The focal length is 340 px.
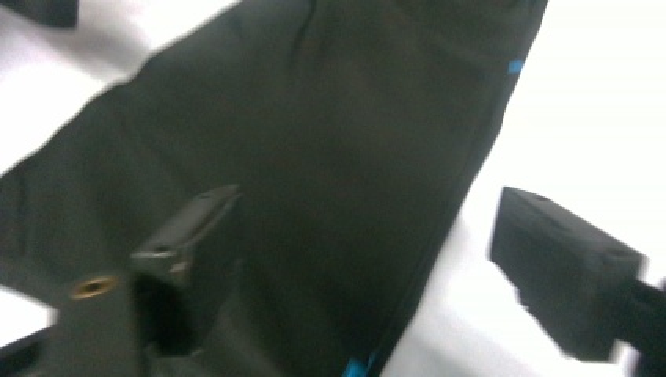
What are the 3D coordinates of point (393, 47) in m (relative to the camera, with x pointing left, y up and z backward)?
(-0.040, 0.091, -0.221)

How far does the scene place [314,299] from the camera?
6.07 inches

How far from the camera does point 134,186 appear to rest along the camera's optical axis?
183 millimetres

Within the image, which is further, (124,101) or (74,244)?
(124,101)

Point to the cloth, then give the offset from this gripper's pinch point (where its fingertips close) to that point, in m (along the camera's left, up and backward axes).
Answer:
(330, 118), offset (0.010, 0.047, -0.085)

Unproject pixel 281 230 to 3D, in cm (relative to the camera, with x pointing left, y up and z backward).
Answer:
(2.5, -2.1, -16.9)

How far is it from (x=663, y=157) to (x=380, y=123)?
0.150m

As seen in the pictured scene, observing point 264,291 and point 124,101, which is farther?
point 124,101

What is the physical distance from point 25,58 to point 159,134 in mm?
122

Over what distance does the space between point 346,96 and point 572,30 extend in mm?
160

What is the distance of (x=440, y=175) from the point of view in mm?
177

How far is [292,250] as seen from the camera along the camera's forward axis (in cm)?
16.4

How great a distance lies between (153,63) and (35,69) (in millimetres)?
78

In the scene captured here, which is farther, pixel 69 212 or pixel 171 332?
pixel 69 212

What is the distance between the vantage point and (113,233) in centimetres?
17.2

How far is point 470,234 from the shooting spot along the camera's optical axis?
0.164m

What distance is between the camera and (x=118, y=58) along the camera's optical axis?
0.735 ft

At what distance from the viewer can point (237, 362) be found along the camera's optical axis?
14.5 centimetres
